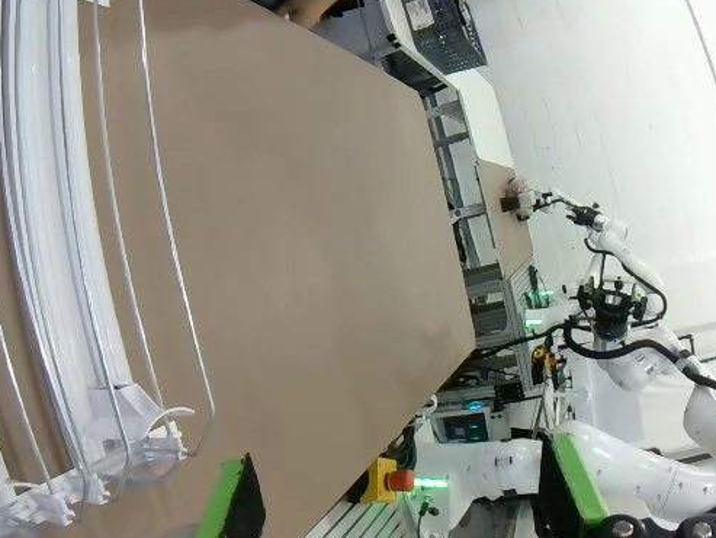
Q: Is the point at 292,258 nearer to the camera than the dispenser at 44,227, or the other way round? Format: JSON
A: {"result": "dispenser at 44,227"}
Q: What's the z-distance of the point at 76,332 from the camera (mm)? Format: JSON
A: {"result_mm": 309}
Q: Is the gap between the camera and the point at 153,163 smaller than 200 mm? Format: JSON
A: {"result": false}
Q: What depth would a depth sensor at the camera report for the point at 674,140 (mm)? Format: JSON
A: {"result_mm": 3930}
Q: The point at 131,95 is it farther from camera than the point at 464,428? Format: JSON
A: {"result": false}
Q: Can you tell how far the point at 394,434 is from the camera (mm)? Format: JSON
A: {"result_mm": 705}
